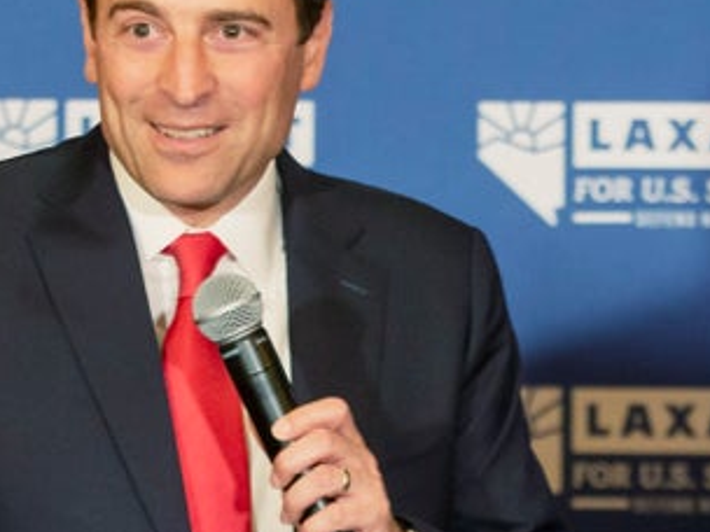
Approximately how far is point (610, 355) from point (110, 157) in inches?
83.2

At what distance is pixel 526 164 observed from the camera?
625 cm

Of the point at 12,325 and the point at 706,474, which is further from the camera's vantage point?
the point at 706,474

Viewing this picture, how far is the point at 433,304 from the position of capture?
4.27 metres

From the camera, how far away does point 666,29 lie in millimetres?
6237

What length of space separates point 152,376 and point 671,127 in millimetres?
2398

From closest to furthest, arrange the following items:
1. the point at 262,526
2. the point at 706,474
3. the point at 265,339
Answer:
the point at 265,339, the point at 262,526, the point at 706,474

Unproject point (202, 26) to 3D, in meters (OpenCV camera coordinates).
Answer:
(-0.14, -0.22, 3.99)

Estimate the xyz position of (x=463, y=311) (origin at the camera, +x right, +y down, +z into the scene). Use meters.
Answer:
(0.11, 0.04, 4.29)

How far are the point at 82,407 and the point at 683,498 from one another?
239 centimetres

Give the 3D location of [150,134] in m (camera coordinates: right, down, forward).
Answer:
(-0.19, -0.12, 4.01)

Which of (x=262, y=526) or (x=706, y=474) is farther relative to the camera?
(x=706, y=474)

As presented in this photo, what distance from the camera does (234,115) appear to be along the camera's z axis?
13.2 ft

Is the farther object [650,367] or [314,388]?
[650,367]

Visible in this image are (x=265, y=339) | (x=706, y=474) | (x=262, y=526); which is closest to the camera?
(x=265, y=339)

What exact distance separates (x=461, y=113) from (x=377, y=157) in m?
0.14

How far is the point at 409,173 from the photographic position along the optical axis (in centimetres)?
626

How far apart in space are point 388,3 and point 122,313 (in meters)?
2.34

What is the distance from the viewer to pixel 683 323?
625 cm

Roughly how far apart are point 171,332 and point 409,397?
26 cm

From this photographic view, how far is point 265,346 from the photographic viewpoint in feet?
9.80

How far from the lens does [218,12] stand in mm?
3983

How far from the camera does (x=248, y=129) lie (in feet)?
13.3
